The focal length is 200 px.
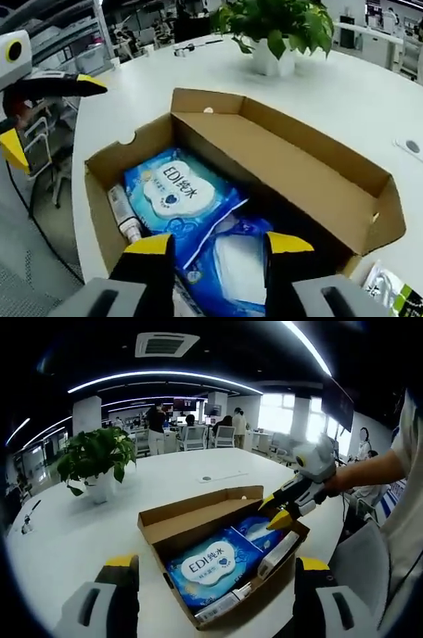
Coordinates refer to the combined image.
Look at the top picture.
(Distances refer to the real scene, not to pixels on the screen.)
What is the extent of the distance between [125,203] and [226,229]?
0.150 meters

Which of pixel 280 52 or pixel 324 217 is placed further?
pixel 280 52

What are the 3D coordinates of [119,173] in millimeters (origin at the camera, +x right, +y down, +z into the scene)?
(-143, 25, 279)

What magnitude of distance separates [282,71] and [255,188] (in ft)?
1.627

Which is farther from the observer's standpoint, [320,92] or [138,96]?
[138,96]

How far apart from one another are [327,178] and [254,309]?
173 millimetres

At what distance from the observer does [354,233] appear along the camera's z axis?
11.8cm

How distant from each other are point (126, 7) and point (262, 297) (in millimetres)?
7044

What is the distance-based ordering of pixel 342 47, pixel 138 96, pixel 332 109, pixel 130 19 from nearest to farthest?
1. pixel 332 109
2. pixel 138 96
3. pixel 342 47
4. pixel 130 19

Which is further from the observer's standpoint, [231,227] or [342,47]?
[342,47]

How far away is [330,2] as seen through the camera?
3107mm

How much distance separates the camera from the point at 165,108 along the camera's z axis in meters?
0.509

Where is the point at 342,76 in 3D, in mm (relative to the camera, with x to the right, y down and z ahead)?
(438, -271, 504)

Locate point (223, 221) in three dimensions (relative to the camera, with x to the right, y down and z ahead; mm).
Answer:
(12, 63, 186)

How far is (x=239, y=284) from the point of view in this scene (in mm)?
133

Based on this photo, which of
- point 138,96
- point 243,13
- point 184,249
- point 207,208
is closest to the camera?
point 184,249

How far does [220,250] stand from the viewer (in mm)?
165

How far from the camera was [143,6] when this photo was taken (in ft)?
14.922

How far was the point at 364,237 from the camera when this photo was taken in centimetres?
11.4

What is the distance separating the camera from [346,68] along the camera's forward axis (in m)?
0.554

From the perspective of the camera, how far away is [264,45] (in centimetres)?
47.8

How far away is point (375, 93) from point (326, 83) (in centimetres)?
16.9

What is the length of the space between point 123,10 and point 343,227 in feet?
23.002
